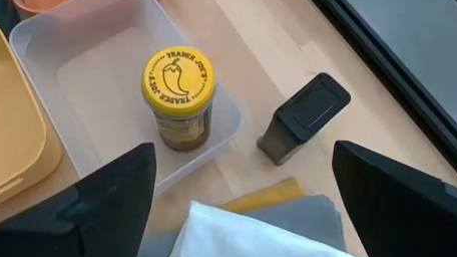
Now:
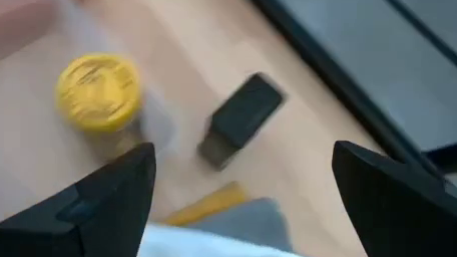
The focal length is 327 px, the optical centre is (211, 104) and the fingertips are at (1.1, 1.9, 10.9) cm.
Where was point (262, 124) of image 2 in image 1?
[324, 123]
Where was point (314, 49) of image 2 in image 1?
[380, 54]
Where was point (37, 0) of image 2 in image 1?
out of view
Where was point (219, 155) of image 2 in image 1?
[280, 149]
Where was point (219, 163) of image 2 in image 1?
[280, 157]
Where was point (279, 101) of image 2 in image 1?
[341, 103]
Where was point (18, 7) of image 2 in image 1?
[109, 3]
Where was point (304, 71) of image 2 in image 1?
[366, 76]
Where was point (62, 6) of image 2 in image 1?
[145, 3]
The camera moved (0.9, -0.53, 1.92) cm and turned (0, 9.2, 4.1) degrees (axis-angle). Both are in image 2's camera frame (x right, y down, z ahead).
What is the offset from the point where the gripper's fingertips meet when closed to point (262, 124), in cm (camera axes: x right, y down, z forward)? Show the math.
In image 1: (324, 123)
Lens distortion: small
Corrected for the turn = (324, 123) rotated by (0, -9.2, -4.1) degrees = (269, 116)
Disparity in y = 116 - 124 = -8 px, too small to triangulate
Depth by eye ≈ 23.1 cm
Right of the camera = (x - centre x) · depth / focal length = (262 - 211) · 23.1 / 327 = 3.6 cm
Down from the camera = (y - centre y) · depth / focal length = (124 - 104) · 23.1 / 327 = 1.4 cm
From the fingertips = (right, down, depth) - fingertips = (3.6, 1.4, 23.1) - (1.1, 1.9, 10.9) = (2.5, -0.5, 12.2) cm
Would closing now pinch that exact spot? no
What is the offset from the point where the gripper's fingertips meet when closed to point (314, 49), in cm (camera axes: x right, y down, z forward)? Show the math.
In image 1: (380, 54)
Lens distortion: small
Corrected for the turn = (380, 54) rotated by (0, -9.2, -4.1) degrees = (314, 48)
Disparity in y = 48 - 49 = -1 px, too small to triangulate
Depth by eye ≈ 34.6 cm
Right of the camera = (x - centre x) · depth / focal length = (314 - 211) · 34.6 / 327 = 10.9 cm
Down from the camera = (y - centre y) · depth / focal length = (49 - 104) · 34.6 / 327 = -5.8 cm
From the fingertips = (right, down, depth) - fingertips = (10.9, -5.8, 34.6) - (1.1, 1.9, 10.9) = (9.8, -7.7, 23.7) cm
Would closing now pinch that exact spot? no
